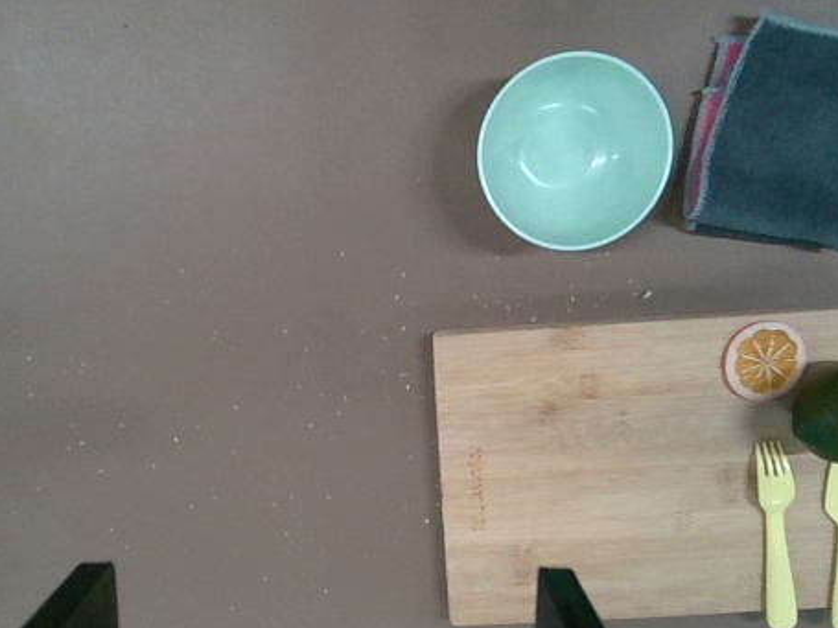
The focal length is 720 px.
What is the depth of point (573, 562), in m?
0.543
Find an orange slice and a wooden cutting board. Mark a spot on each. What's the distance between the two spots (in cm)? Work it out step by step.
Orange slice: at (767, 350), depth ~ 49.7 cm
Wooden cutting board: at (593, 442), depth ~ 51.8 cm
Gap in the image plane ~ 13.4 cm
Depth gap = 51.8 - 49.7 = 2.1 cm
Total distance = sqrt(gap in the image plane**2 + depth gap**2) = sqrt(13.4**2 + 2.1**2) = 13.6 cm
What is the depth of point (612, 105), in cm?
45.0
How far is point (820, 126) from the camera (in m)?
0.460
